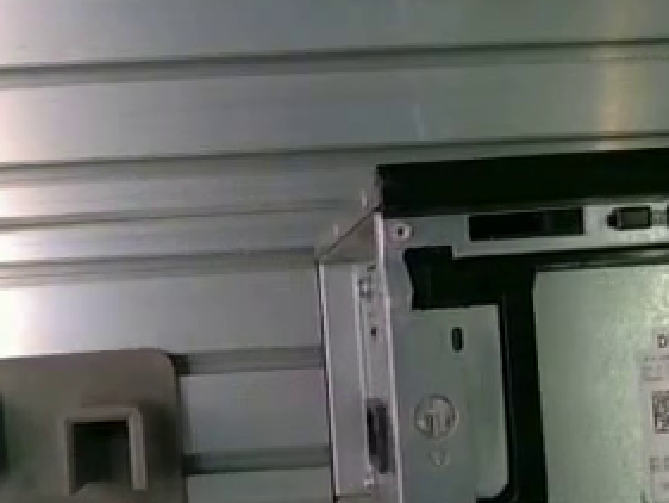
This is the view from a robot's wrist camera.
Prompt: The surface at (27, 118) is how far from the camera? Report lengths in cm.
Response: Roughly 37.6 cm.

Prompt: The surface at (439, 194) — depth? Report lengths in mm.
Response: That's 215 mm.

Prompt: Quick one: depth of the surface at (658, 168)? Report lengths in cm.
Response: Roughly 22.2 cm.

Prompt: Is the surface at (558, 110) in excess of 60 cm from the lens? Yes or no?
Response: no

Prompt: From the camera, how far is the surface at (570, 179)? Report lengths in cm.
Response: About 21.9 cm.

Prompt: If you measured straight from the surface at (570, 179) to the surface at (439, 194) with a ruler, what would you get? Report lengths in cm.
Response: My estimate is 3.0 cm.

